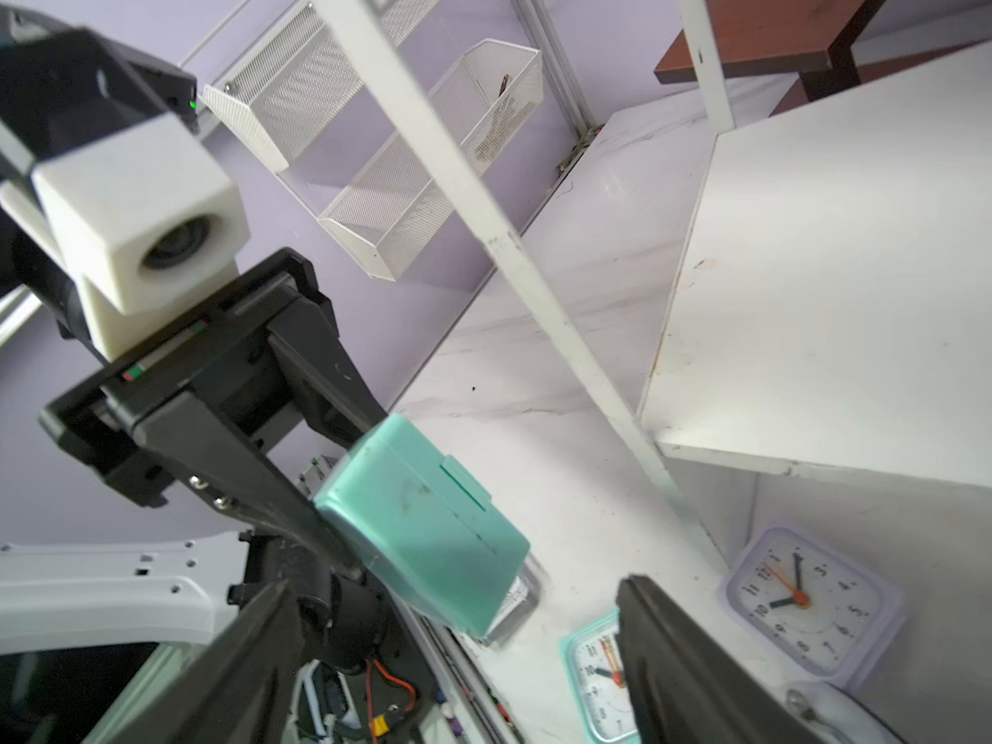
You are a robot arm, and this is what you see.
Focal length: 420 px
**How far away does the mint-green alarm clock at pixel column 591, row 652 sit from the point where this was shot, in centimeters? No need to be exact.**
27

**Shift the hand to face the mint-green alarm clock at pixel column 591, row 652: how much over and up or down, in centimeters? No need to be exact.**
9 to the right, 19 down

